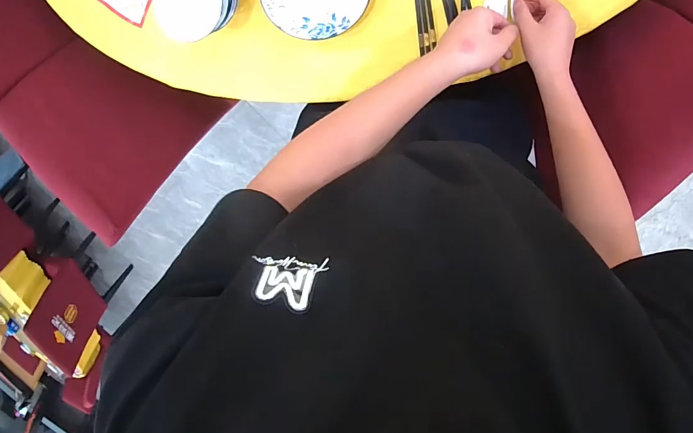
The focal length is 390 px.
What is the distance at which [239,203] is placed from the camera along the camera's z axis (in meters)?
0.346

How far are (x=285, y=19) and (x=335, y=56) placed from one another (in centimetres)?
9.8

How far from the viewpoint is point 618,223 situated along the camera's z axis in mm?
337

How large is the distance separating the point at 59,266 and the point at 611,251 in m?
2.350

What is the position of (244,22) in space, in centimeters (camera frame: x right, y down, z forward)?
(-16.8, -29.6, 53.9)

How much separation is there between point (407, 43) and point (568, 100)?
0.252m

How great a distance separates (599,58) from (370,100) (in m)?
0.372

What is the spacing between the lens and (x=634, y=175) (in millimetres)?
399

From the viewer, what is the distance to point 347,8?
1.594 ft

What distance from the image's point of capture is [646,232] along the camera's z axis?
1.447 metres

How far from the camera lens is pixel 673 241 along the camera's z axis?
1388 mm

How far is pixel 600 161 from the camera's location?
363 mm

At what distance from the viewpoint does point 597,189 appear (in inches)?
13.93

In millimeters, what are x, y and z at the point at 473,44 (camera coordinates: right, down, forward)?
(137, -188, 380)

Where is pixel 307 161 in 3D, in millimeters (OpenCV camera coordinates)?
(-36, -50, 354)

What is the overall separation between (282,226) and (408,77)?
205 millimetres

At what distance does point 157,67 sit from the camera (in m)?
0.606
